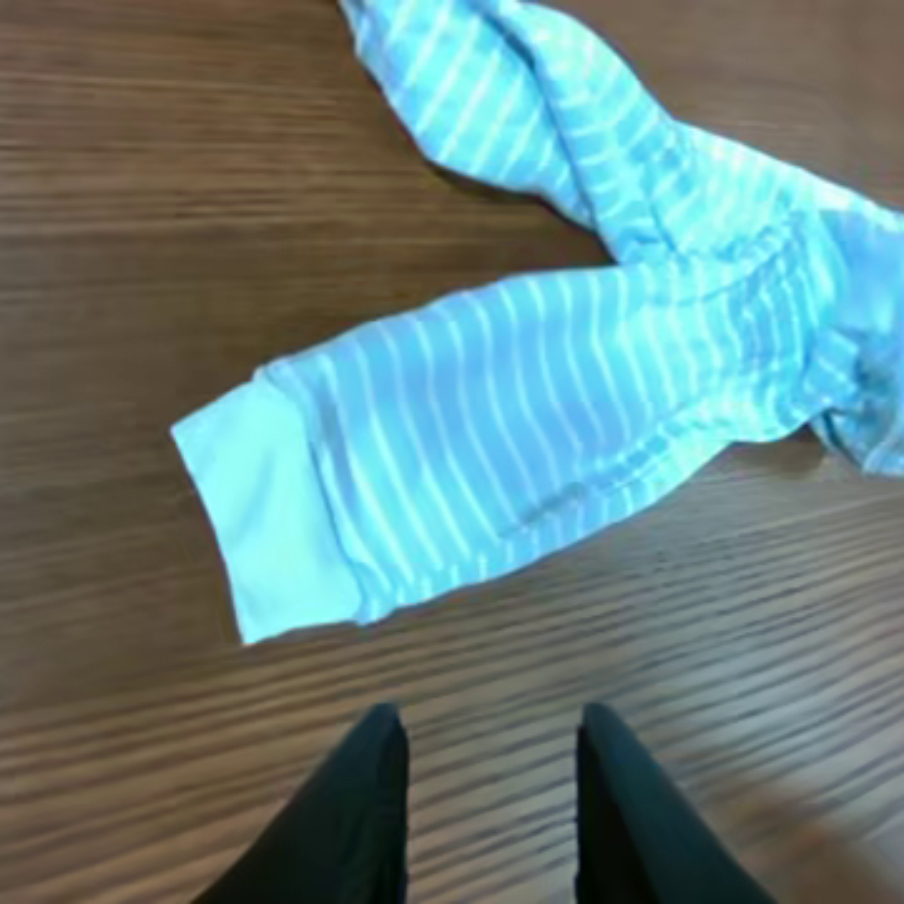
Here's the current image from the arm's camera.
- The striped fabric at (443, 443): still ahead of the fingertips after they advance 13 inches in the direction they face? (Y/N)
- N
